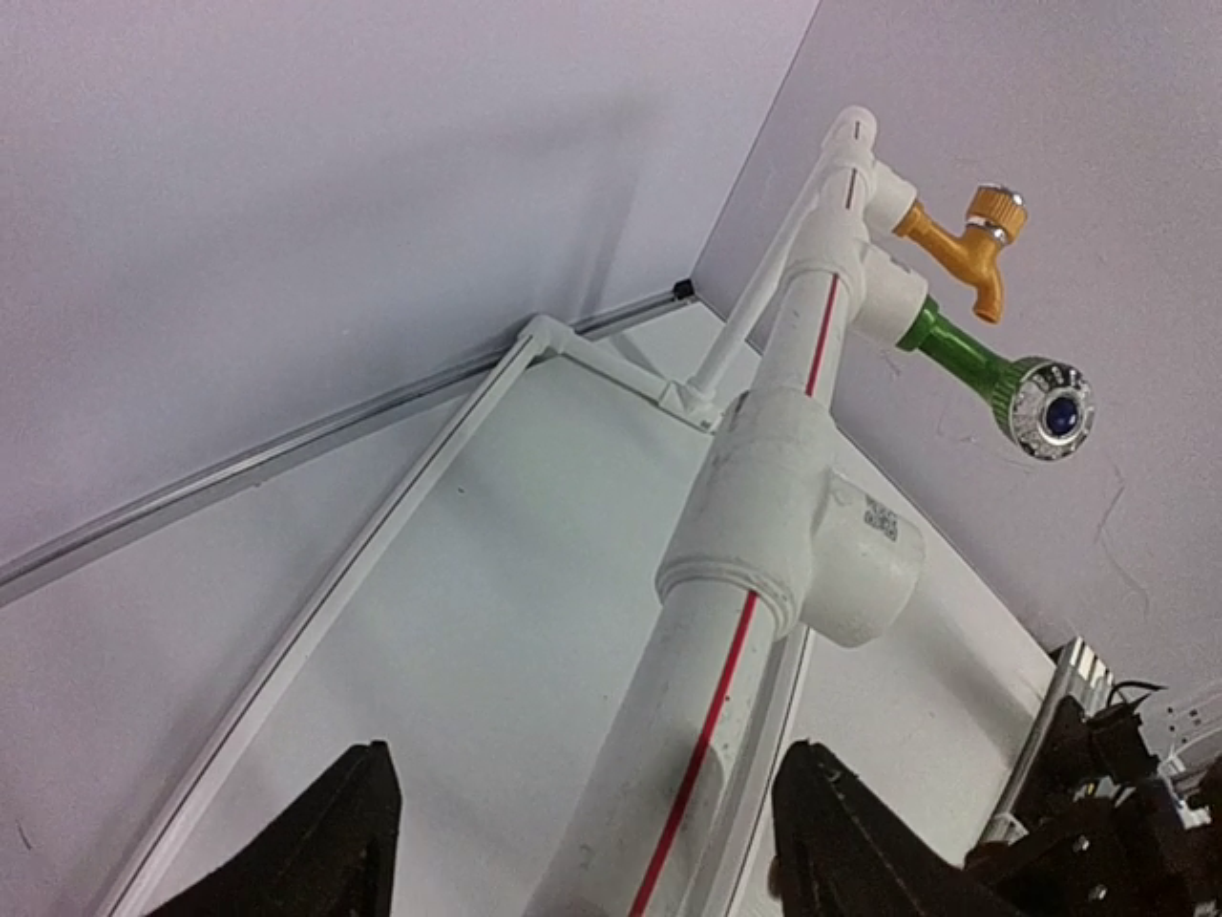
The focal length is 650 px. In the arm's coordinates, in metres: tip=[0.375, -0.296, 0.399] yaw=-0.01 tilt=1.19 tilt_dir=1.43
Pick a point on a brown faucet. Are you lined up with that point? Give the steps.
Brown faucet: at (995, 211)
Spot straight below the gripper: (572, 791)
Gap right in the picture ~ 0.268 m
Gap up in the picture ~ 0.325 m
Picture right, in the arm's axes = (cos(yaw), sin(yaw)) = (cos(-0.01), sin(-0.01)) = (1.000, -0.010)
Picture up, in the arm's axes = (-sin(yaw), cos(yaw)) = (0.010, 1.000)
Move = gap right * picture right + gap up * picture up = 0.268 * (1.000, -0.010) + 0.325 * (0.010, 1.000) = (0.271, 0.322) m
New position = tip + move = (0.375, -0.296) + (0.271, 0.322) = (0.646, 0.026) m
Length of the move = sqrt(0.271**2 + 0.322**2) = 0.421 m
Lined up (within 0.02 m)? 0.421 >= 0.02, so no
